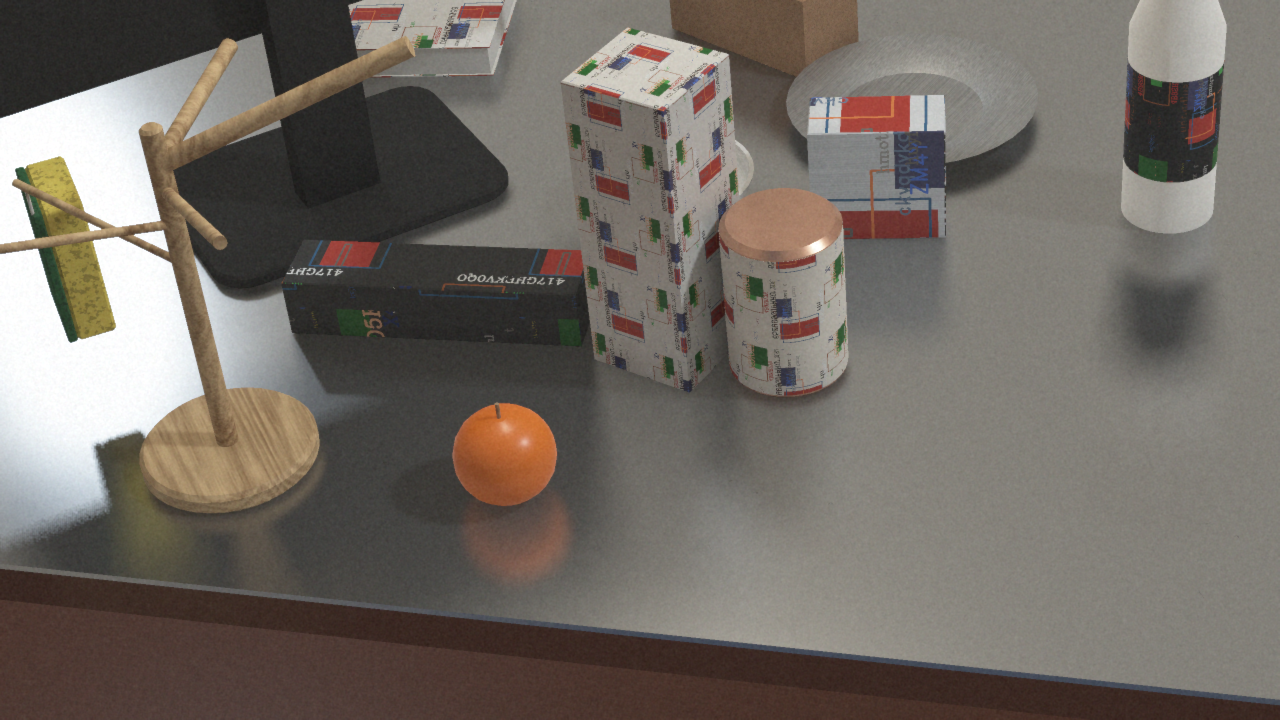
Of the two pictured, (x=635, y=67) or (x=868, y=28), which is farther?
(x=868, y=28)

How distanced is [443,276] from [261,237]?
176 millimetres

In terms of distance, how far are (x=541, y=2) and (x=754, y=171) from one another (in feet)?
1.009

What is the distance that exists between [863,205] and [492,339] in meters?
0.260

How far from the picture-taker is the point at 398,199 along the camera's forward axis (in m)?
1.653

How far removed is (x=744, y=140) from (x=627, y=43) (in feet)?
0.980

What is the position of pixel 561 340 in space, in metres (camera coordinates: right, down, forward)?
(-0.050, -0.012, 1.517)

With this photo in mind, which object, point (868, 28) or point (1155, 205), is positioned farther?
point (868, 28)

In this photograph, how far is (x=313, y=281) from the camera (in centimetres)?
152.8

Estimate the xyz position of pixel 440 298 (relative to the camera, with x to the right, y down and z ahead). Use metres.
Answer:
(-0.127, -0.039, 1.514)

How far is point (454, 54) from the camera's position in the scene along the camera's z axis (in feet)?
5.869

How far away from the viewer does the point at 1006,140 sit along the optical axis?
5.376ft

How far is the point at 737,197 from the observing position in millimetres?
1448

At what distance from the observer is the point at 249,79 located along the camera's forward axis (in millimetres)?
1822

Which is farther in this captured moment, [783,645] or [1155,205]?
[1155,205]

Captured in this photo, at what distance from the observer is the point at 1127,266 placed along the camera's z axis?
153.5 cm

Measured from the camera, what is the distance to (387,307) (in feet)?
5.009

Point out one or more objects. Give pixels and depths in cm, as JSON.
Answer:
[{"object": "can", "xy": [784, 292], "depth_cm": 140.5}, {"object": "sponge", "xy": [71, 261], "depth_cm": 144.4}]
